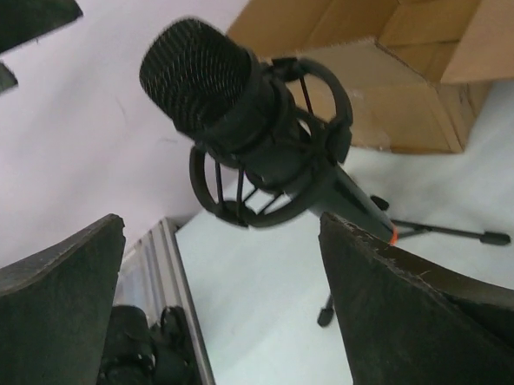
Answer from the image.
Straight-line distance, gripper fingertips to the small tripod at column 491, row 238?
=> 32.1 centimeters.
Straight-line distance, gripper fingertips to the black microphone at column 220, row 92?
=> 5.4 centimeters.
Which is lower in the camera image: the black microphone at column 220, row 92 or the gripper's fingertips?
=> The gripper's fingertips.
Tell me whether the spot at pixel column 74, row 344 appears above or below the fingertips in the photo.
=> Below.
